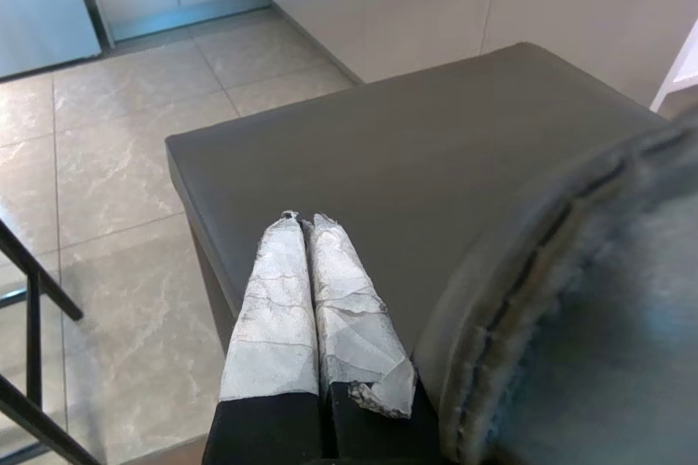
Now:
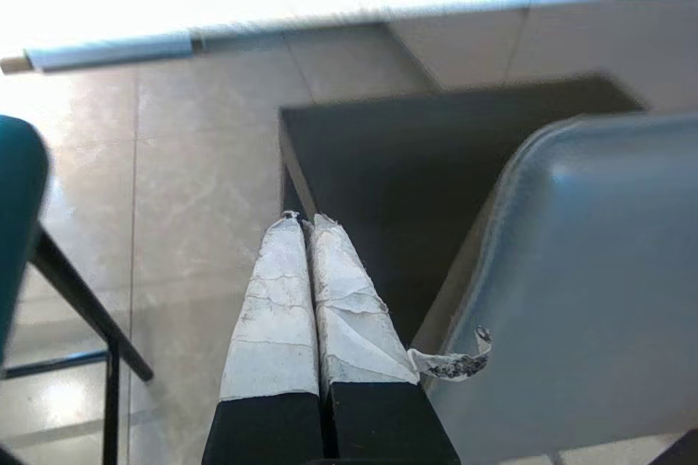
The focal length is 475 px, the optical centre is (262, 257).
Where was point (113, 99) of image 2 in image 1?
[30, 104]
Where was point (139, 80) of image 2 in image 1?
[54, 85]
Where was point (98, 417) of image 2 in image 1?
hidden
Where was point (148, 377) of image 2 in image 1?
[78, 316]
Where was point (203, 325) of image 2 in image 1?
[125, 269]
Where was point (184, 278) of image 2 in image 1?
[107, 236]
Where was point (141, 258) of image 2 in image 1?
[66, 226]
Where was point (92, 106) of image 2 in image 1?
[11, 112]
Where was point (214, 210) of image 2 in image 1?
[131, 178]
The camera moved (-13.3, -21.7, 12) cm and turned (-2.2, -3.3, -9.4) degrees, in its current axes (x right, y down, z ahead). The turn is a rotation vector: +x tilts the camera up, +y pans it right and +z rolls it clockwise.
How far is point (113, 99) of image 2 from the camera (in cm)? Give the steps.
Match in image 1: (30, 104)
Lens distortion: small
Corrected for the turn = (30, 104) rotated by (2.2, 3.3, 9.4) degrees = (89, 54)
Shift in y = 54 - 99 = -45 px
Pixels from centre = 54 - 257 = -203 px
Depth = (focal length × move down - pixels from centre × move ahead) / shift = (475 × (-21.7) - (-203) × 12) / (-45) = (-10307.5 - (-2436)) / (-45) = -7871.5 / (-45) = 174.9 cm
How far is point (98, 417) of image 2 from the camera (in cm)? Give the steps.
Match in image 1: hidden, so can't triangulate
Estimated depth ≈ 92.2 cm
